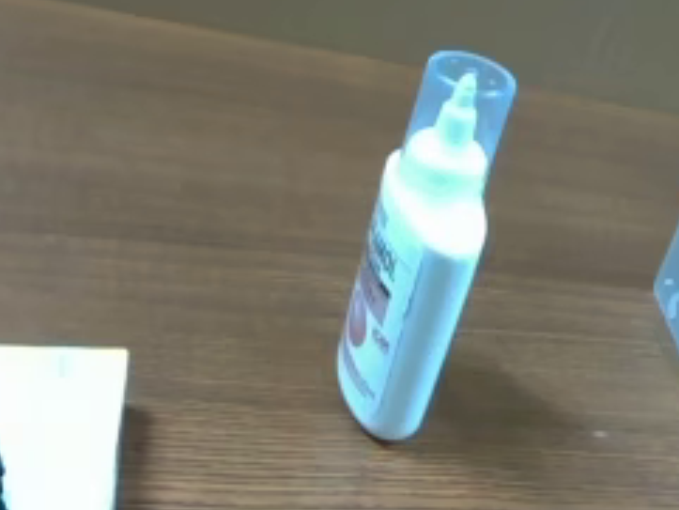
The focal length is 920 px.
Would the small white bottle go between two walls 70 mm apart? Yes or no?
Yes.
